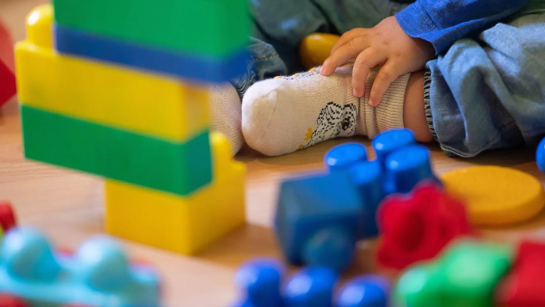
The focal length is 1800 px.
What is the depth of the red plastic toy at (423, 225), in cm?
93.8
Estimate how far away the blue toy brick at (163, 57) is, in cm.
94.1
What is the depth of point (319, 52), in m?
1.18
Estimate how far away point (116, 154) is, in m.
0.97
